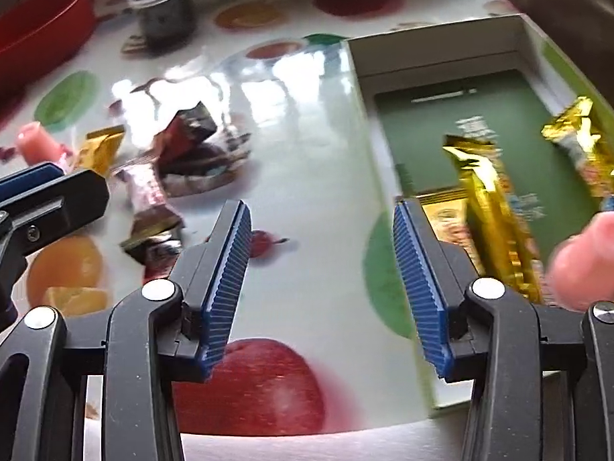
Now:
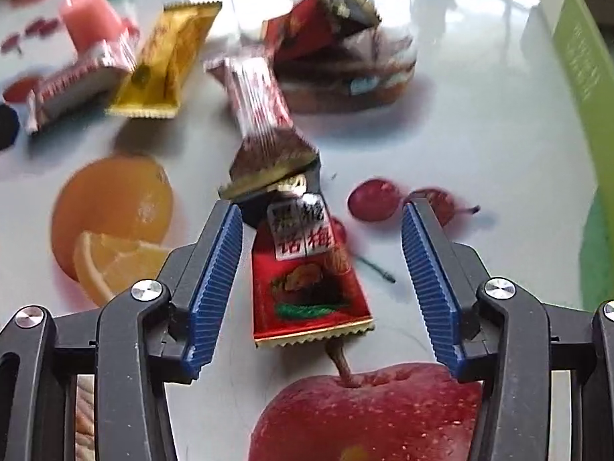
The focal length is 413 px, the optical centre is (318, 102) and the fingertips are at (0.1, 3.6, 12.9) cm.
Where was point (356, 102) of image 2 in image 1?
[211, 183]
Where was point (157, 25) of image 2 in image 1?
[82, 148]
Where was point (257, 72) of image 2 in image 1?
[143, 172]
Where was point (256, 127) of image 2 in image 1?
[142, 207]
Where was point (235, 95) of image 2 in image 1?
[131, 189]
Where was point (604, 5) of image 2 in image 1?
[402, 74]
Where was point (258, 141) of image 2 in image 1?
[143, 215]
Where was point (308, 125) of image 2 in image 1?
[179, 202]
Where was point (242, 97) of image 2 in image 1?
[134, 190]
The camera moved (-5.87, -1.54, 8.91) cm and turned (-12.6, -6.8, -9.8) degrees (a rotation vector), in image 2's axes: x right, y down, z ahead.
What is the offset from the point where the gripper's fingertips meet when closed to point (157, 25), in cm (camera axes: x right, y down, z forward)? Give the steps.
In image 1: (82, 148)
Lens distortion: too large to triangulate
Estimated depth ≈ 20.6 cm
Right of the camera ≈ -8.6 cm
Down from the camera ≈ -4.1 cm
From the fingertips = (right, down, depth) − fingertips = (-8.6, -4.1, 20.6) − (0.1, 3.6, 12.9) = (-8.7, -7.7, 7.7) cm
Between the fingers? no
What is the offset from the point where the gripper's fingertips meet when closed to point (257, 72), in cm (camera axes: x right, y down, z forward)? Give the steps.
In image 1: (143, 172)
Lens distortion: too large to triangulate
Estimated depth ≈ 17.5 cm
Right of the camera = (x − centre x) × depth / focal length = (257 − 318) × 17.5 / 413 = -2.6 cm
Down from the camera = (y − centre y) × depth / focal length = (72 − 102) × 17.5 / 413 = -1.3 cm
From the fingertips = (right, down, depth) − fingertips = (-2.6, -1.3, 17.5) − (0.1, 3.6, 12.9) = (-2.7, -4.9, 4.6) cm
Between the fingers? no
